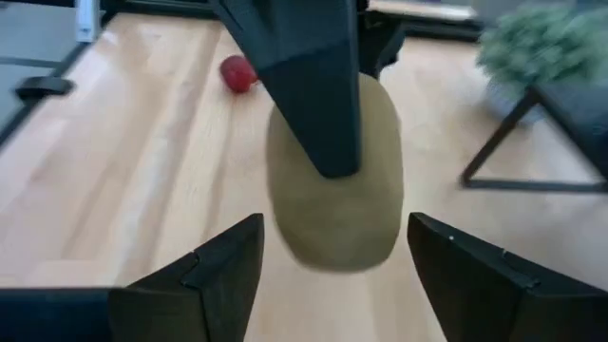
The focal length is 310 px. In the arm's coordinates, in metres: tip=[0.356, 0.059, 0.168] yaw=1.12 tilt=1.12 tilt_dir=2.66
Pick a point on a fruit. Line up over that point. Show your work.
Fruit: at (332, 180)
Going straight down, the gripper lands at: (335, 226)
Error right in the image ≈ -0.004 m
Error up in the image ≈ 0.001 m
Image right, in the arm's axes = (cos(yaw), sin(yaw)) = (cos(1.12), sin(1.12)) = (0.436, 0.900)
Image up, in the arm's axes = (-sin(yaw), cos(yaw)) = (-0.900, 0.436)
Move = error right × image right + error up × image up = -0.004 × (0.436, 0.900) + 0.001 × (-0.900, 0.436) = (-0.003, -0.003) m
Target = tip + move = (0.356, 0.059) + (-0.003, -0.003) = (0.353, 0.056) m
Length of the move = √((-0.003)² + (-0.003)²) = 0.004 m
Lined up already (within 0.02 m)? 0.004 < 0.02, so yes
